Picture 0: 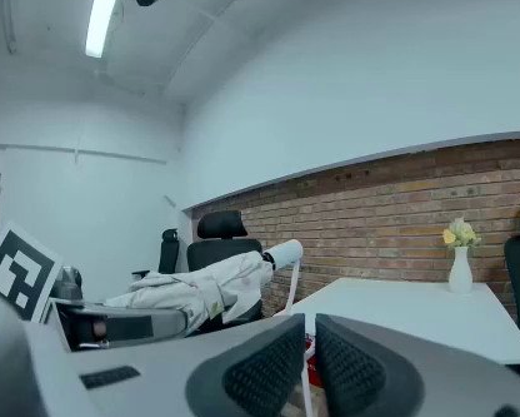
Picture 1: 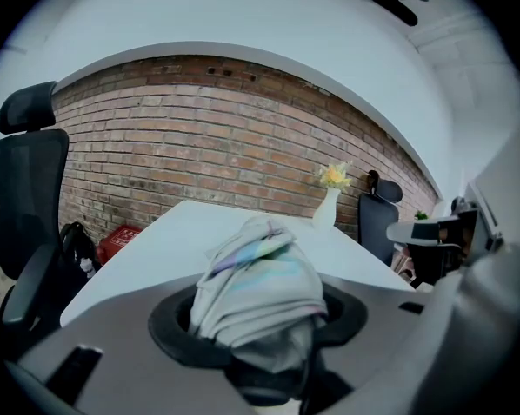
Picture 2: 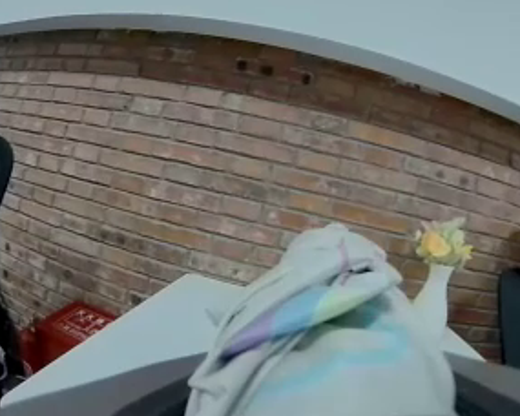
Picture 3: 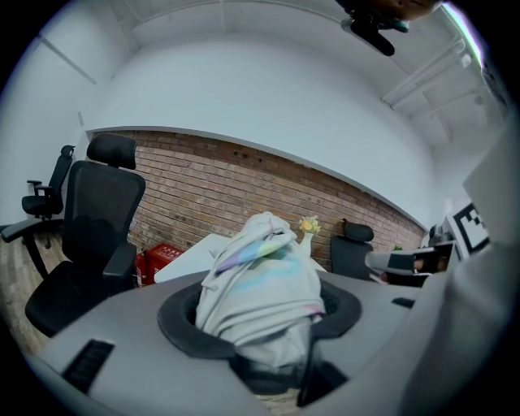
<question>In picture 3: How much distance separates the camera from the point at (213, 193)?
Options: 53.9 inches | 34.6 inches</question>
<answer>34.6 inches</answer>
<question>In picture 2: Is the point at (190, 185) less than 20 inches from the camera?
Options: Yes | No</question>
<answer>No</answer>
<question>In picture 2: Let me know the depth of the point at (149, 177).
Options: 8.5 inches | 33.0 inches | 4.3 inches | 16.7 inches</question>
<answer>33.0 inches</answer>
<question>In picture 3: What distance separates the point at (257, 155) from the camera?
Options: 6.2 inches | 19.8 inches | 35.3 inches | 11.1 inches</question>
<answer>35.3 inches</answer>
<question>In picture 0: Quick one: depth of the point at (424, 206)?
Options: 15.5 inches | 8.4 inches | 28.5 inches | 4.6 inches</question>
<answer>28.5 inches</answer>
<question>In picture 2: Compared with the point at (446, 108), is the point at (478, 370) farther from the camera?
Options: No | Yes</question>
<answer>No</answer>
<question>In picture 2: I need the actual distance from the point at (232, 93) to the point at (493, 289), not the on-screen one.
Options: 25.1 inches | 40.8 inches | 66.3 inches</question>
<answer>40.8 inches</answer>
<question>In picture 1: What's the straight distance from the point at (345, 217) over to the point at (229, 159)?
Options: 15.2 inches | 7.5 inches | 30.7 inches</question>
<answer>30.7 inches</answer>
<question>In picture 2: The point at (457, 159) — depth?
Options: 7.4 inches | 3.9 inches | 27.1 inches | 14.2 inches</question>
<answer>27.1 inches</answer>
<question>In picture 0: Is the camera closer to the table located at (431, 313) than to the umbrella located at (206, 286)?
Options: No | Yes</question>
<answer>No</answer>
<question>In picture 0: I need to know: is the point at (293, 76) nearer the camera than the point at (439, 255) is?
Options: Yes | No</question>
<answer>No</answer>
